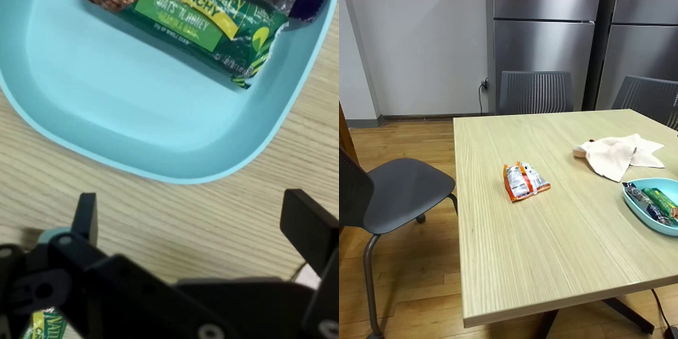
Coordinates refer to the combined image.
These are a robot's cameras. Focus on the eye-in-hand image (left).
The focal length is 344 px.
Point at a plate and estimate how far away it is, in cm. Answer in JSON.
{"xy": [141, 99], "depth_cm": 23.5}
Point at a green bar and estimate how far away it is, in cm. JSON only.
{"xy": [185, 25], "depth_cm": 19.8}
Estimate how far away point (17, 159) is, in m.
0.237
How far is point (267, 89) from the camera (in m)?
0.233
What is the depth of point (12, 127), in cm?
23.1
